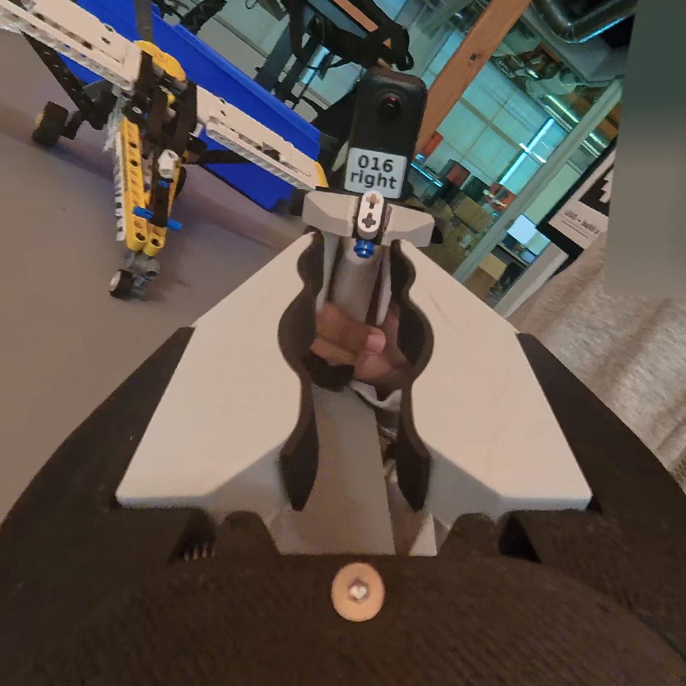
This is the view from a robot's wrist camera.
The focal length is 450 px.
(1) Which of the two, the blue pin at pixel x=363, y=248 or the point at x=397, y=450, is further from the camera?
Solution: blue pin at pixel x=363, y=248
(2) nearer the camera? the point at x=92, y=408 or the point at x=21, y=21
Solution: point at x=92, y=408
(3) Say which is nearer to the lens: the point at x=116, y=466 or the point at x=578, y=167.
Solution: point at x=116, y=466
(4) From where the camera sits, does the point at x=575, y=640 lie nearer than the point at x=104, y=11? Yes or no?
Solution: yes
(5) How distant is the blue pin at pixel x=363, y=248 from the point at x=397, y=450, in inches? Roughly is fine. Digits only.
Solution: 4
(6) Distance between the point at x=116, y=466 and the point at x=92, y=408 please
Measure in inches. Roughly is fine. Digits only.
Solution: 5
